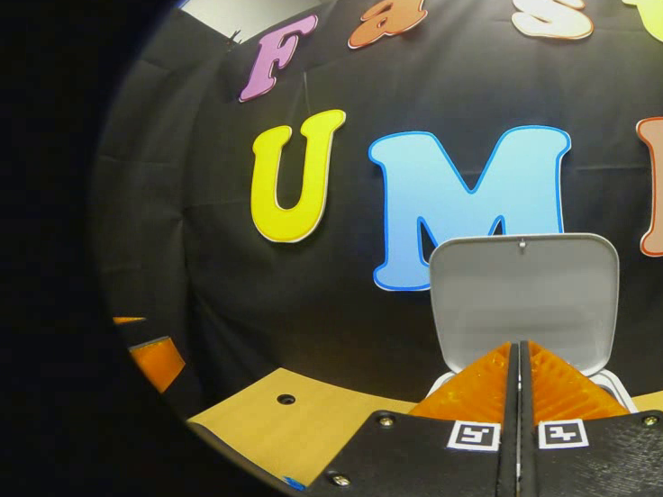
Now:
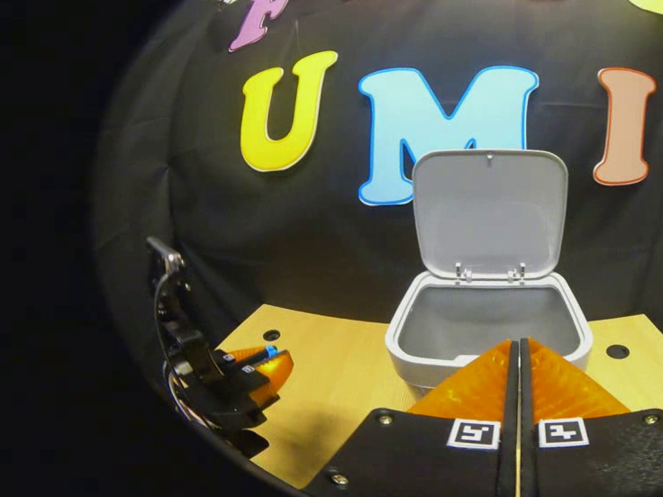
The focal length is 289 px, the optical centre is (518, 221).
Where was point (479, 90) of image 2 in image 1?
[504, 156]
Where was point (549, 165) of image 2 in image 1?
[592, 248]
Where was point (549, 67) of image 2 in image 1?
[579, 123]
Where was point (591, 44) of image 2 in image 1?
[621, 91]
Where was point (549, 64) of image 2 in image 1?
[579, 119]
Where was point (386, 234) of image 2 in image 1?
[407, 317]
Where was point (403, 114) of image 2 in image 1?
[419, 187]
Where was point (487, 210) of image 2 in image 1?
[522, 312]
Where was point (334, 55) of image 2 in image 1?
[342, 115]
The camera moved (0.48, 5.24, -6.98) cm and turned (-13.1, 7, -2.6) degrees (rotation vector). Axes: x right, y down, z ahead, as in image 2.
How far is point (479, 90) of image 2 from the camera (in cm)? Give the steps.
In image 1: (504, 156)
Lens distortion: too large to triangulate
Depth ≈ 48.9 cm
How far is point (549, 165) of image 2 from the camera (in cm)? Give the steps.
In image 1: (592, 248)
Lens distortion: too large to triangulate
Depth ≈ 33.6 cm
